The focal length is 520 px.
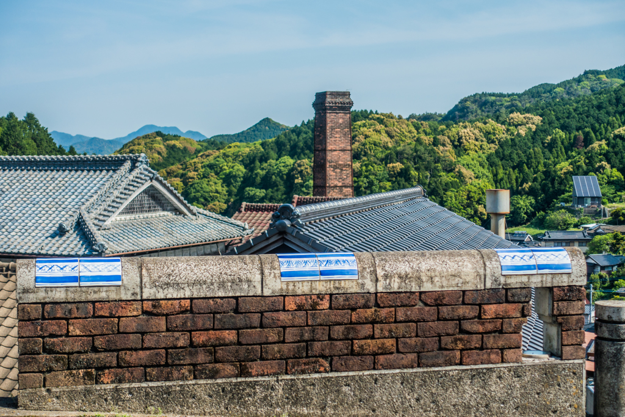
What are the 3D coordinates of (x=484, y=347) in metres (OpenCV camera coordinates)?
(1.14, 0.92, 3.44)

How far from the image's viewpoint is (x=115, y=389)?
10.2 ft

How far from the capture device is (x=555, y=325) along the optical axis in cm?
351

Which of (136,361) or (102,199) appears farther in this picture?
(102,199)

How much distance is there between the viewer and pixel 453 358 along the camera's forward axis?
3414 mm

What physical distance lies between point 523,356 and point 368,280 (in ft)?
4.05

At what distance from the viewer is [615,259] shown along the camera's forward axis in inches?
1881

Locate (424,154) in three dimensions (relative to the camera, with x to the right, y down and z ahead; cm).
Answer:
(1501, -720, 6975)

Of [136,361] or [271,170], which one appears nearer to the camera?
[136,361]

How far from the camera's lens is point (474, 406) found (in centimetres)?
344

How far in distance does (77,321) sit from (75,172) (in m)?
16.5

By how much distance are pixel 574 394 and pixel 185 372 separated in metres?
2.57

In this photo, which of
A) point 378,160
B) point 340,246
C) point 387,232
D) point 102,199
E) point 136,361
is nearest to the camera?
point 136,361

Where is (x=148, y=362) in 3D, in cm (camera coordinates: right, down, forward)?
(-99, 93, 314)

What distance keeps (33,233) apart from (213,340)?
46.8ft

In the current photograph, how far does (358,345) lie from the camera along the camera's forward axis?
332cm

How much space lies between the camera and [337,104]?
2991 cm

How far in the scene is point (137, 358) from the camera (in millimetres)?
3127

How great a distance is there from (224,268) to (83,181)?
16064 millimetres

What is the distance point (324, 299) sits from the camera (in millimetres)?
3262

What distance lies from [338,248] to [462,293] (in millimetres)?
3709

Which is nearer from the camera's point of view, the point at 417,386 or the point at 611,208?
the point at 417,386

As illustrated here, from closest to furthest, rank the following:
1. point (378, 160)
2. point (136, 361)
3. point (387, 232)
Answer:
point (136, 361), point (387, 232), point (378, 160)
